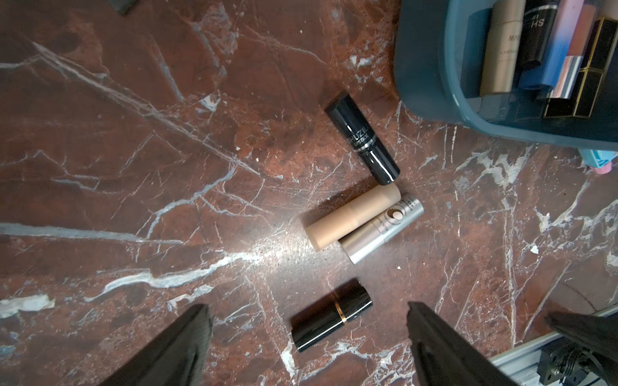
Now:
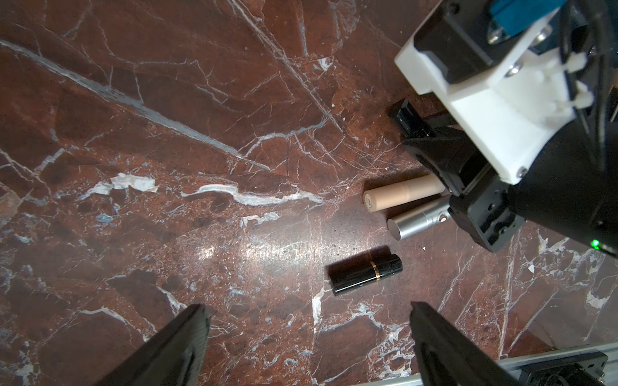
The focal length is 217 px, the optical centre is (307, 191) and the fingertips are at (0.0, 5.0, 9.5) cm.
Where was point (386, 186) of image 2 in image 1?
[325, 217]
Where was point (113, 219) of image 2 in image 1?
[16, 348]
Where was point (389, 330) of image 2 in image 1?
[379, 357]
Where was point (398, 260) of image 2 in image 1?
[365, 294]
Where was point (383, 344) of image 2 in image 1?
[376, 372]
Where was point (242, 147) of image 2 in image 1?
[139, 230]
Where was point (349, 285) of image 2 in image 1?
[316, 335]
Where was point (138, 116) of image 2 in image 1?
out of view
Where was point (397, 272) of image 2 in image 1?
[367, 307]
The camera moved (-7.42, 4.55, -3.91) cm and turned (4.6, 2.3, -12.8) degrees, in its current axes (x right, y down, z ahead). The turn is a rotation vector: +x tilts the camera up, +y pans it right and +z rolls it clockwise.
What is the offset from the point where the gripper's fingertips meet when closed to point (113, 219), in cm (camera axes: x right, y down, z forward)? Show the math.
Match in image 1: (16, 348)
Lens distortion: small
With the camera's turn undone = (16, 348) rotated by (-4.6, -2.3, 12.8) degrees = (-61, 307)
Disparity in x = -61 − 113 = -174 px
Pixels from centre = -61 − 307 = -368 px
Depth = (focal length × move right − pixels from centre × move ahead) / disparity = (217 × (-7.42) − (-368) × (-3.91)) / (-174) = (-1610.14 − 1438.88) / (-174) = -3049.02 / (-174) = 17.5 cm
Right of the camera ≈ -15.7 cm
Down from the camera ≈ 2.1 cm
From the fingertips = (right, down, depth) − fingertips = (-15.7, 2.1, 17.5) − (0.0, 5.0, 9.5) = (-15.7, -2.9, 8.0) cm
Between the fingers? no
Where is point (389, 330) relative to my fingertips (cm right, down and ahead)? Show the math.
Match in image 1: (379, 357)
Lens distortion: small
With the camera's turn undone = (379, 357) rotated by (-4.6, -2.3, 12.8) degrees = (332, 397)
Disparity in y = 397 − 330 = 67 px
Pixels from centre = 397 − 191 = 206 px
Depth = (focal length × move down − pixels from centre × move ahead) / disparity = (217 × 4.55 − 206 × (-3.91)) / 67 = (987.35 − (-805.46)) / 67 = 1792.81 / 67 = 26.8 cm
Right of the camera ≈ 10.1 cm
Down from the camera ≈ 16.1 cm
From the fingertips = (right, down, depth) − fingertips = (10.1, 16.1, 26.8) − (0.0, 5.0, 9.5) = (10.1, 11.1, 17.3) cm
Between the fingers? no
